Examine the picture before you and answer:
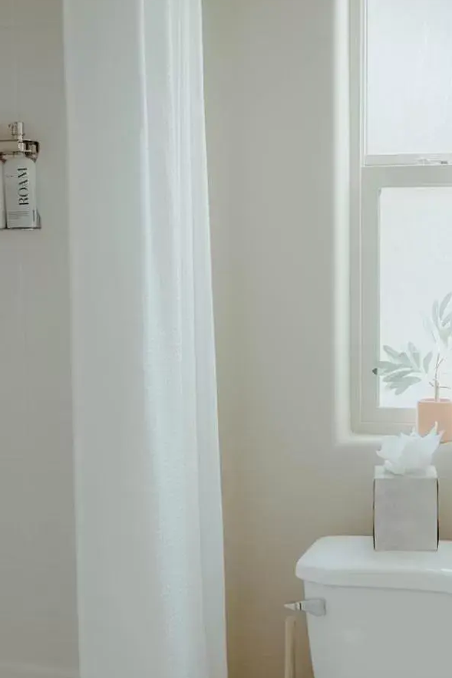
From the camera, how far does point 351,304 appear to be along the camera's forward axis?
235cm

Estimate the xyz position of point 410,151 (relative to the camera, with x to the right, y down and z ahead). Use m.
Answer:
(0.41, -0.42, 2.36)

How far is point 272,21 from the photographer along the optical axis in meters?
2.30

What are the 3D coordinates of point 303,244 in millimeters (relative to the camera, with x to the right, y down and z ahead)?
(169, -205, 2304)

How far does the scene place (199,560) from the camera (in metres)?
2.08

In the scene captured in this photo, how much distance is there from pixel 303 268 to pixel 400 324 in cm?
26

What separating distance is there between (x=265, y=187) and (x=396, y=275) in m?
0.35

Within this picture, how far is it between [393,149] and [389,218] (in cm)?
15

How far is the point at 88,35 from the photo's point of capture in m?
1.85

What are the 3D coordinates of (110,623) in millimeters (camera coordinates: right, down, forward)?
(-206, 508, 1855)

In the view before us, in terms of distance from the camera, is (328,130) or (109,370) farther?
(328,130)

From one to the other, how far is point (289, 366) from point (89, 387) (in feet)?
2.02

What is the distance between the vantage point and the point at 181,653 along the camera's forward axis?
6.33ft

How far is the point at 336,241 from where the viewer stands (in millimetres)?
2285

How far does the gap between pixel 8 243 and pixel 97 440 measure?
81cm

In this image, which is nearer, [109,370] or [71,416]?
[109,370]

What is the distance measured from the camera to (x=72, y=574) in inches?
97.9

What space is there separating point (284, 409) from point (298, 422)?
42 millimetres

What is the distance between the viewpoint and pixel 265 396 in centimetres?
234

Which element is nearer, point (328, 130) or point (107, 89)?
point (107, 89)

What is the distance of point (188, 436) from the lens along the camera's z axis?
203 centimetres
